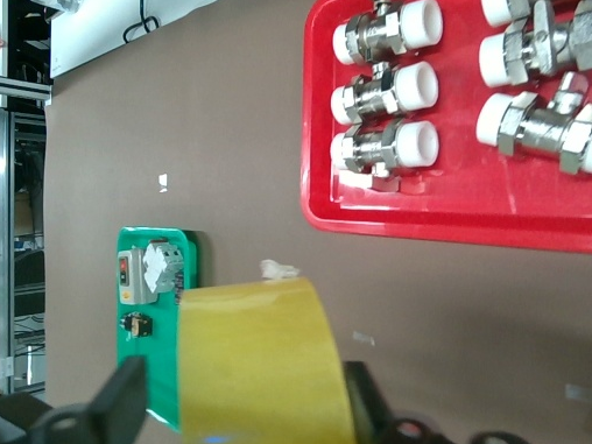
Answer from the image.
Operator: Camera distance of pixel (569, 239)?
Robot: about 33.8 centimeters
Operator: What's the z-distance of pixel (324, 181) from the camera?
Robot: about 51.9 centimeters
Operator: the camera and pixel (346, 191) less than 20 centimeters apart? (yes/no)
Robot: no
Operator: closest to cam between pixel (122, 4) and pixel (71, 399)?
Robot: pixel (122, 4)
Operator: How far from the camera would you say pixel (298, 185) is?
Robot: about 56.2 centimeters
Operator: Is it more than 90 centimeters from the camera to pixel (515, 349)? (yes/no)
Robot: no
